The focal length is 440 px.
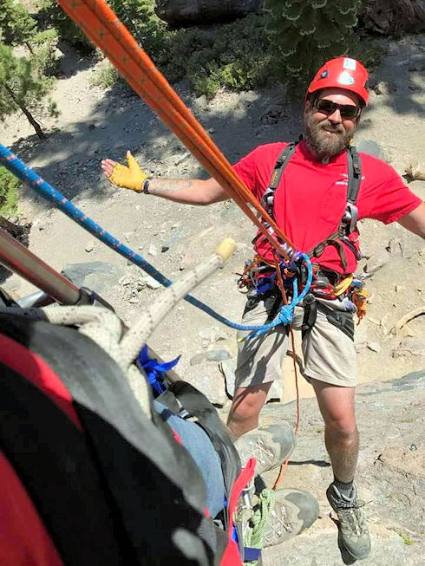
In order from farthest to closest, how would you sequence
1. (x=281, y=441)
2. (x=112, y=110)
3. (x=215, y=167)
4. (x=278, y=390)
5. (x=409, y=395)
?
(x=112, y=110) > (x=278, y=390) > (x=409, y=395) > (x=281, y=441) > (x=215, y=167)

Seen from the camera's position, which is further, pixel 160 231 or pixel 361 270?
pixel 160 231

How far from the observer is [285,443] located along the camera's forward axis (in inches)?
101

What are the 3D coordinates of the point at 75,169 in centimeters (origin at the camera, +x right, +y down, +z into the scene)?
(-306, -255, 989)

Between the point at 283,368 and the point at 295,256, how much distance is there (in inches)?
98.9

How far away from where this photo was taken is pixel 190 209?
24.8ft

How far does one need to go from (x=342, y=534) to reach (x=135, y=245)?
5.48 m

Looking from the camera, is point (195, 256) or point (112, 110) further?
point (112, 110)

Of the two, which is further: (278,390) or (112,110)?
(112,110)

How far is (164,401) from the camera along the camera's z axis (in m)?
1.45

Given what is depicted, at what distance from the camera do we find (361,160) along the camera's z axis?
109 inches

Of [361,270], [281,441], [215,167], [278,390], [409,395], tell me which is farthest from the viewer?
[361,270]

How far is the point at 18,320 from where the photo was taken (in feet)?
2.69

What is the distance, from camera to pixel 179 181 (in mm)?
3072

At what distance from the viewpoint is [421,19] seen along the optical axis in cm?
979

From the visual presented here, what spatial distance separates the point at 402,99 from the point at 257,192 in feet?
23.4

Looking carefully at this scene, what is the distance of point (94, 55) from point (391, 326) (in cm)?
1339

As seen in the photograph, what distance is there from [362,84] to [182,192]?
4.36 feet

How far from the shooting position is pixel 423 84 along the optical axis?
347 inches

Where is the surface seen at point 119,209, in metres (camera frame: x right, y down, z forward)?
(-1.75, -1.38, 8.28)

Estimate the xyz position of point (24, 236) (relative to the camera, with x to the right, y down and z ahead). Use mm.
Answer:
(-3560, -888, 8359)

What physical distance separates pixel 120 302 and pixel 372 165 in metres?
4.35

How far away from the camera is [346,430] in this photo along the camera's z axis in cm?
266
